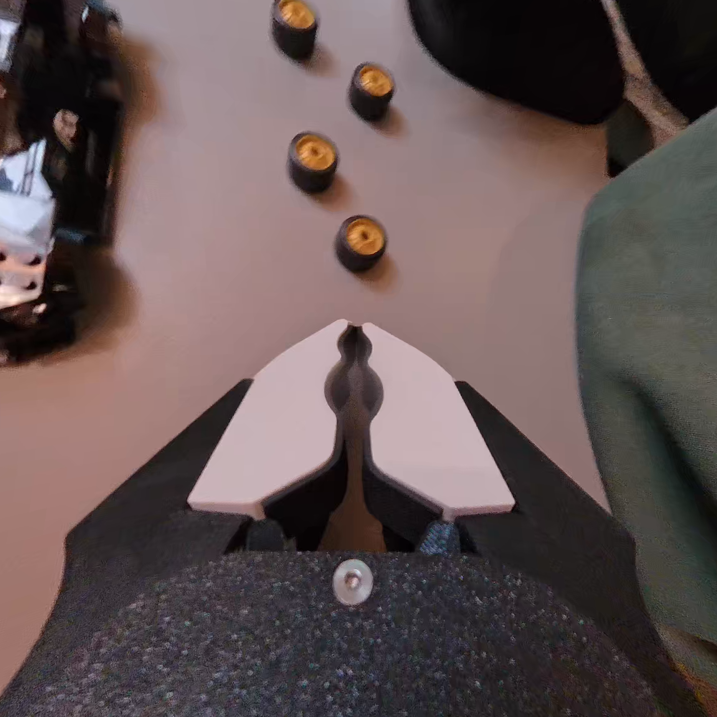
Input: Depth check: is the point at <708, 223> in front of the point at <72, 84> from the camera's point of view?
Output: No.
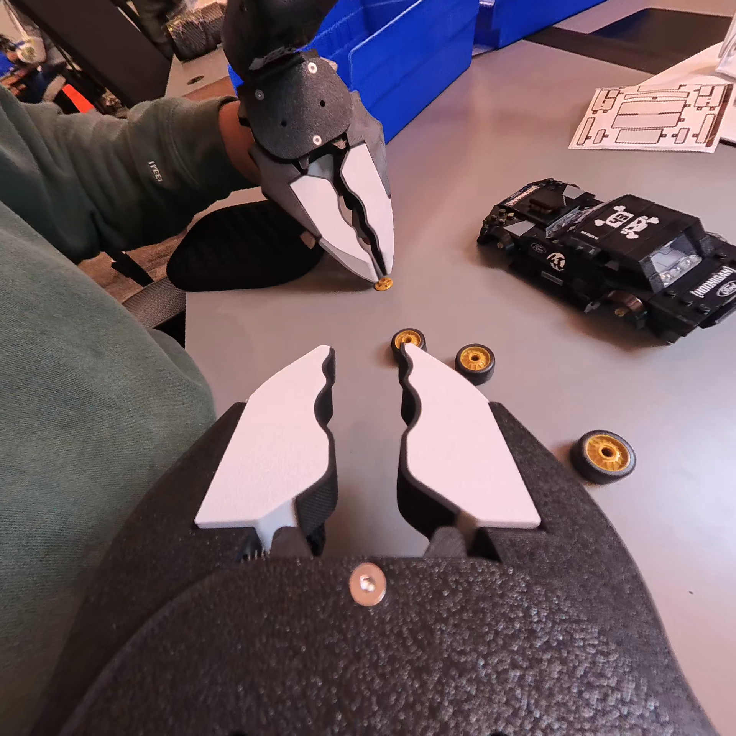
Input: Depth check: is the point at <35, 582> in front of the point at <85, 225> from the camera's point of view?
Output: Yes.
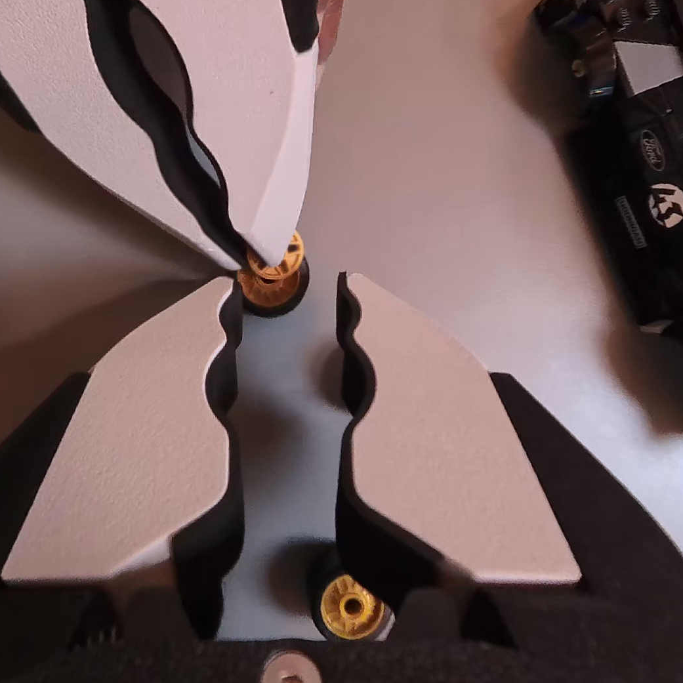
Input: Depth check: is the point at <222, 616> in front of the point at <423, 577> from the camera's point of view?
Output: No.
